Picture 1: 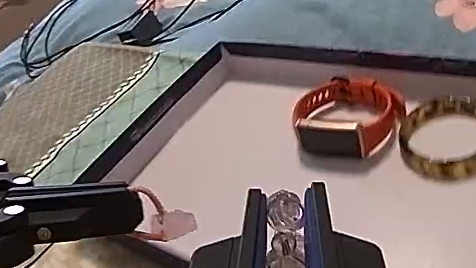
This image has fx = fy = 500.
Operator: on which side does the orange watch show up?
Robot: right
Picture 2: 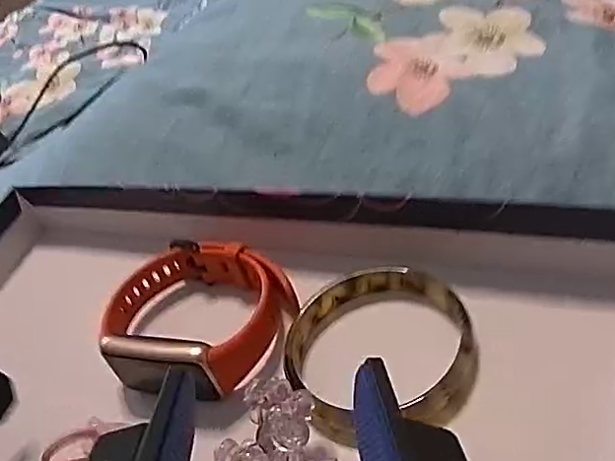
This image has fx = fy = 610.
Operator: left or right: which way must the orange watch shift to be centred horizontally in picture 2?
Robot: right
